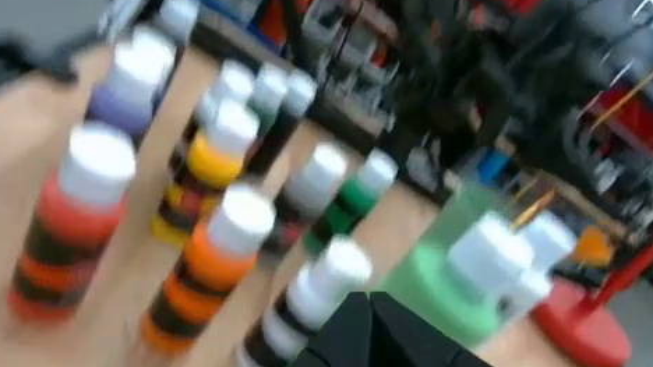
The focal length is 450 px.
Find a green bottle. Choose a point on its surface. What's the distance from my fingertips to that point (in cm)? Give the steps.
Where the fingertips would meet: pixel (366, 310), depth ~ 10.9 cm
Green bottle: pixel (362, 190), depth ~ 36.2 cm
Forward = object depth - fingertip depth = 36.2 - 10.9 = 25.3 cm
Right of the fingertips ~ 2.1 cm
Down from the fingertips ~ -5.2 cm
Total distance = sqrt(forward**2 + right**2 + down**2) = sqrt(25.3**2 + 2.1**2 + (-5.2)**2) = 25.9 cm
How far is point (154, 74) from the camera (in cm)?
25.1
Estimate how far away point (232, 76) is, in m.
0.317
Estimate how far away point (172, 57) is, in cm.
28.4
